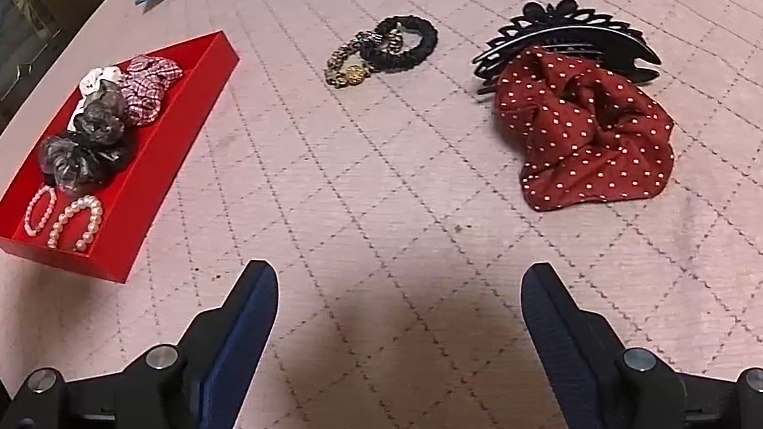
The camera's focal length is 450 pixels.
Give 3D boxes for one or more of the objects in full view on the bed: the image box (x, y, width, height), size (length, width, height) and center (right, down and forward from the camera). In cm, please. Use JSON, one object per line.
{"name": "red polka dot scrunchie", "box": [495, 46, 179, 165], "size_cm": [8.2, 7.9, 3.6], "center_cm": [9.7, -4.5, 19.6]}

